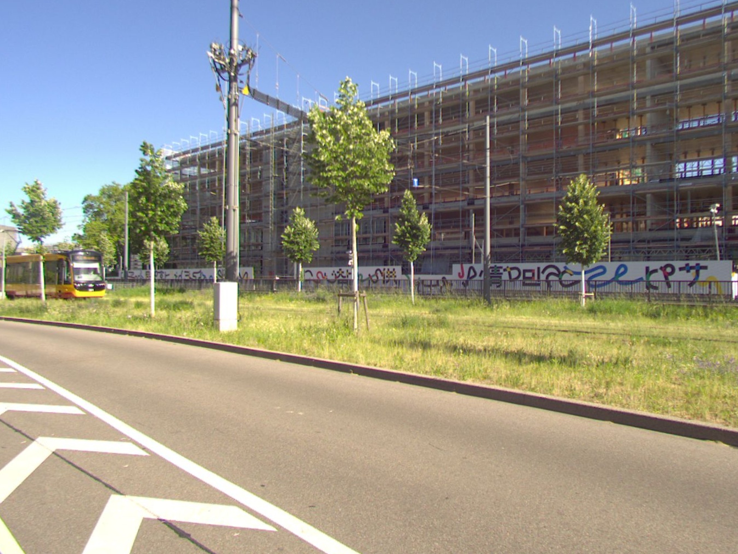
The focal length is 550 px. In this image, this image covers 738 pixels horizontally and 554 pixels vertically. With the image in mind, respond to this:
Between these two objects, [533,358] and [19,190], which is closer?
[533,358]

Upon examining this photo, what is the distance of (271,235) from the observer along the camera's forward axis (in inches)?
2861

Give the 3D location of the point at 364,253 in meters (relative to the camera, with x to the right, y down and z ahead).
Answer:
(-0.38, -2.48, 61.01)

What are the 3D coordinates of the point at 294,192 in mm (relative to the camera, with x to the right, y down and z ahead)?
(-8934, -10005, 66988)

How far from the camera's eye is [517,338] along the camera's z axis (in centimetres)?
1450

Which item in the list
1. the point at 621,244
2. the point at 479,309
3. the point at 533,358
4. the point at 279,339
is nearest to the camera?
the point at 533,358

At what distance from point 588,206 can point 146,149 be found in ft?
60.3

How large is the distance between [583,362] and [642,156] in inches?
1701

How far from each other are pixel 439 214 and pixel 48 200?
114 ft

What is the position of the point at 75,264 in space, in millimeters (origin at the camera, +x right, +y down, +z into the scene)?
(-19710, -795, 38265)

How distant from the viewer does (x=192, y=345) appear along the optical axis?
1221 cm

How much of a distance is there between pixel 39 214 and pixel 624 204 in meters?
43.4

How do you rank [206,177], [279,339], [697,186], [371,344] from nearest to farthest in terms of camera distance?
[371,344], [279,339], [697,186], [206,177]

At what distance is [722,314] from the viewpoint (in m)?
20.6

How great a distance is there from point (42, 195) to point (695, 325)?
27973mm

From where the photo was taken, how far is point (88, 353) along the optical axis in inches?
446

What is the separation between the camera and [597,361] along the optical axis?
8715mm

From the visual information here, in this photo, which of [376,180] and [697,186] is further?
[697,186]

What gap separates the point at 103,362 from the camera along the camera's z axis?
33.0 feet

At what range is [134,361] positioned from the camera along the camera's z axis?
1018 cm

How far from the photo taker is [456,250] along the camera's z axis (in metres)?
53.1

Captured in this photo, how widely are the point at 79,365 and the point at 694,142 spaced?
44.4 m

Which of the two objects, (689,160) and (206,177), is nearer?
(689,160)
